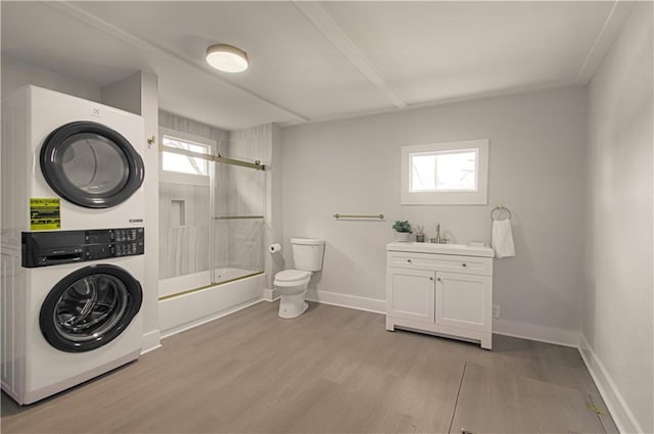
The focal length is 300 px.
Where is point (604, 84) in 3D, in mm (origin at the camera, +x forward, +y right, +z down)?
(2219, 2029, -972)

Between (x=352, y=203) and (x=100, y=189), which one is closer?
(x=100, y=189)

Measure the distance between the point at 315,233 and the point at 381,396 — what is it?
2.32m

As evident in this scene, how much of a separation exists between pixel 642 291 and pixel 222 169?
11.8 ft

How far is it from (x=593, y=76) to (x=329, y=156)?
2610 millimetres

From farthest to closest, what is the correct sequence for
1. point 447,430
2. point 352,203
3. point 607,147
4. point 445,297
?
point 352,203 > point 445,297 > point 607,147 > point 447,430

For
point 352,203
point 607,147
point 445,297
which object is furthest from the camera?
point 352,203

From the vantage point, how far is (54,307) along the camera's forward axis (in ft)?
6.15

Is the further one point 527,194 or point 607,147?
point 527,194

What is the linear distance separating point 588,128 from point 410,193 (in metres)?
1.62

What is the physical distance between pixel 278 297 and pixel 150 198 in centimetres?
213

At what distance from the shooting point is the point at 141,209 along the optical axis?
2.35 meters

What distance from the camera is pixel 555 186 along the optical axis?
9.12ft

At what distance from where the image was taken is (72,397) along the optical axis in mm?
1919

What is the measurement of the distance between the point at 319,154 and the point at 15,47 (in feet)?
9.22

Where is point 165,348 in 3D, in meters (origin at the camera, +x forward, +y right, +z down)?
(2.61, -1.40, 1.14)

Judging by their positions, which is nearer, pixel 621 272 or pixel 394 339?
pixel 621 272

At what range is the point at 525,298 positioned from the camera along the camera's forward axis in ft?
9.49

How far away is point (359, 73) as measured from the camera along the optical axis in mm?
2553

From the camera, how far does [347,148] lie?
12.4ft

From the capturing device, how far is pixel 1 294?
1961mm

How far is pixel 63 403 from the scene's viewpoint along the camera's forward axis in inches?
73.2

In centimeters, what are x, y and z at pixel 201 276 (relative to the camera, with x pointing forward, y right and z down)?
(338, -139, 66)
